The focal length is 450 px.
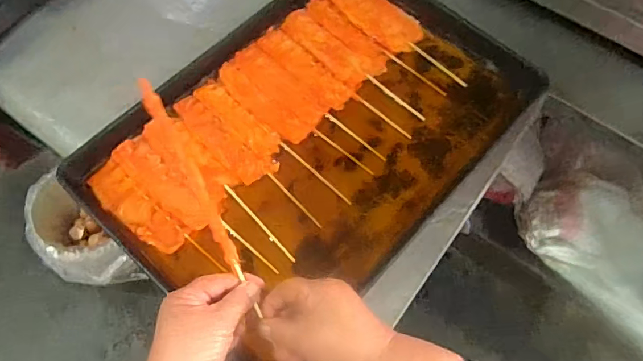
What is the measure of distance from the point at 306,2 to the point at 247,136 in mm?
268

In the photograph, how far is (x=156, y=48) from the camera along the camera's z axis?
2.541ft

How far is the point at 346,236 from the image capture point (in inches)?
23.91

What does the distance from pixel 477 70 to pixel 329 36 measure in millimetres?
237

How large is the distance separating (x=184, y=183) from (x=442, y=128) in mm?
388

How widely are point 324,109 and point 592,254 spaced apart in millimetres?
874

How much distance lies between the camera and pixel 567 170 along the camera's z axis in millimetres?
1250

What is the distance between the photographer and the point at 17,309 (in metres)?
1.176

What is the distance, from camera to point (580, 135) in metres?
1.220

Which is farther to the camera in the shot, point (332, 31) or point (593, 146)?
point (593, 146)

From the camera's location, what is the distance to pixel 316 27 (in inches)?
29.21

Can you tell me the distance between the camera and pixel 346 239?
1.989 feet

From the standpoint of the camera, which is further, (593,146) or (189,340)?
(593,146)

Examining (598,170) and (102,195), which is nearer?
(102,195)

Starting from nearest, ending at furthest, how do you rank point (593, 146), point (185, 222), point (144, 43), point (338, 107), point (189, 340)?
point (189, 340) < point (185, 222) < point (338, 107) < point (144, 43) < point (593, 146)

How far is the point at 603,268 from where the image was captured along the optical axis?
117.8 cm

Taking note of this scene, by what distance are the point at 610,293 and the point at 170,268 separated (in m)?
1.107

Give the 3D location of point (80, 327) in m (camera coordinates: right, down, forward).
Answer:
(-0.678, 0.414, 1.192)

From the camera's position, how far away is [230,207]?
604 mm

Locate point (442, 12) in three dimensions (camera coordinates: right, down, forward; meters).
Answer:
(0.191, -0.267, 0.761)

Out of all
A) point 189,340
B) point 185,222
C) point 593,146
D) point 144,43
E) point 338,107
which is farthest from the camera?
point 593,146

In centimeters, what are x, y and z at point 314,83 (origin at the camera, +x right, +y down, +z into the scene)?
(-1.2, -14.6, 70.1)

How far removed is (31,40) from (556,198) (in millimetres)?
1159
